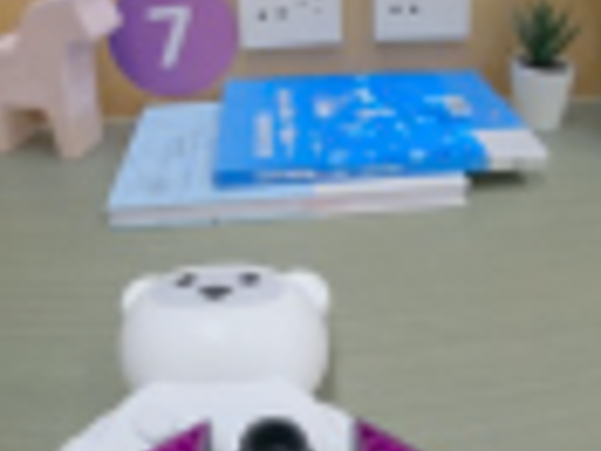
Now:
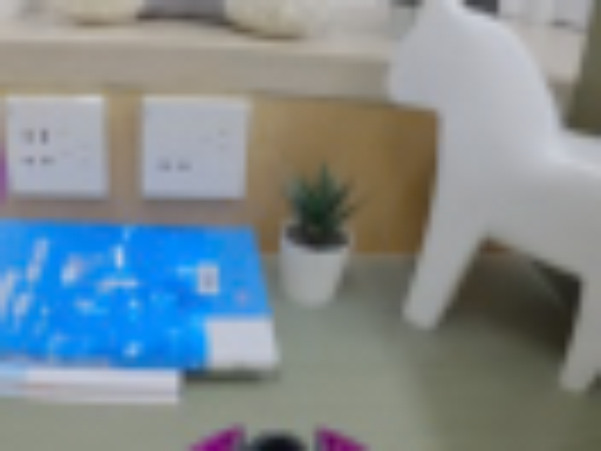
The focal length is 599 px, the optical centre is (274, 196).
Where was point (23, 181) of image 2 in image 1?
[255, 36]
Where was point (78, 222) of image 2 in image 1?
[310, 75]
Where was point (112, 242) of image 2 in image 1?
[352, 86]
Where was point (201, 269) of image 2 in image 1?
[447, 98]
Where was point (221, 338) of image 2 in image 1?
[495, 143]
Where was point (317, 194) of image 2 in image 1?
[537, 26]
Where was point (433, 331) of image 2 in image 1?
out of view
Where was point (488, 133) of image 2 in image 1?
out of view
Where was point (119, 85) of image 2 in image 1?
out of view
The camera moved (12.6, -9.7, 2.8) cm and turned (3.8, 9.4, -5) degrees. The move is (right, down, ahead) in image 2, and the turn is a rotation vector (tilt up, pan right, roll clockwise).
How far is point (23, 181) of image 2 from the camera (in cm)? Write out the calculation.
Match in image 1: (255, 36)
Lens distortion: too large to triangulate
Estimated depth ≈ 48.3 cm
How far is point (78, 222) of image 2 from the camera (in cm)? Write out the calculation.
Match in image 1: (310, 75)
Lens distortion: too large to triangulate
Estimated depth ≈ 51.0 cm
